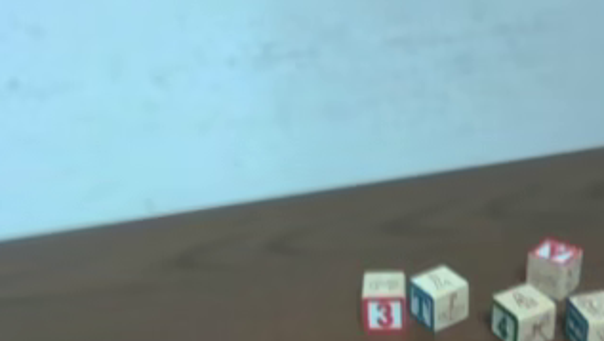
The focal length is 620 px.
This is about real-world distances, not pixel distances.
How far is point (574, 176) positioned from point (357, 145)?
8.95 inches

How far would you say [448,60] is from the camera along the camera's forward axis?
626mm

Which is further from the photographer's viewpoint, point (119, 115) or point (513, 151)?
point (513, 151)

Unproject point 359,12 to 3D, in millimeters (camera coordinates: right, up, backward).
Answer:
(56, 148, -600)

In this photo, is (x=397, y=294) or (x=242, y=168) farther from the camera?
(x=242, y=168)

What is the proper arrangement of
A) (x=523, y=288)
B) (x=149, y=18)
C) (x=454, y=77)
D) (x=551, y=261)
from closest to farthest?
1. (x=523, y=288)
2. (x=551, y=261)
3. (x=149, y=18)
4. (x=454, y=77)

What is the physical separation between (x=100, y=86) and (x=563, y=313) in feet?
1.466

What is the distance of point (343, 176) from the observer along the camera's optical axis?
0.659 m

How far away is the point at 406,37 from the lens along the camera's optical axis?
2.014 feet

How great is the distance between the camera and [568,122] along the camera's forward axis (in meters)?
0.668

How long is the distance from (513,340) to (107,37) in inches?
16.98

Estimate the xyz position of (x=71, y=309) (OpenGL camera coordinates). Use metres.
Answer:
(-0.183, -0.112, -0.505)

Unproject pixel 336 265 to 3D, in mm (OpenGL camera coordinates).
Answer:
(30, -80, -516)

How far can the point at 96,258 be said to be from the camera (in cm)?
57.9

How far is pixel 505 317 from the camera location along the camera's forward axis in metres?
0.388

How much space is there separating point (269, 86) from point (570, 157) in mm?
337

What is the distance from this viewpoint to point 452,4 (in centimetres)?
60.8

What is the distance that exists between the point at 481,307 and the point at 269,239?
0.214m

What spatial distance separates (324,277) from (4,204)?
13.24 inches

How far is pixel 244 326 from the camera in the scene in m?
0.452

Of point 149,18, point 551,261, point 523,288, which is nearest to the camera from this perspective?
point 523,288

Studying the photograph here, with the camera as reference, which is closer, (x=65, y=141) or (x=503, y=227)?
(x=503, y=227)

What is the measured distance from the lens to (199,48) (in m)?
0.596
